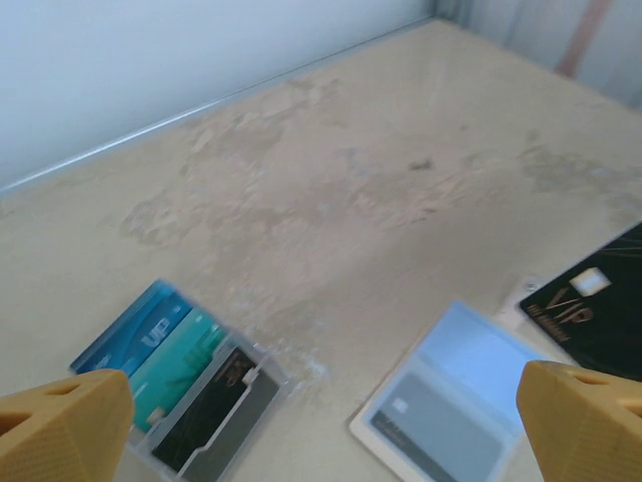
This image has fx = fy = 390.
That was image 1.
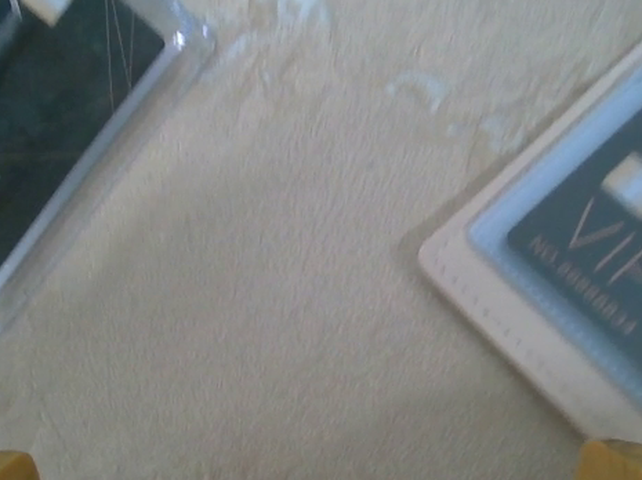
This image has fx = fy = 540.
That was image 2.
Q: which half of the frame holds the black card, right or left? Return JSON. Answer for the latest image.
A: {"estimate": "left"}
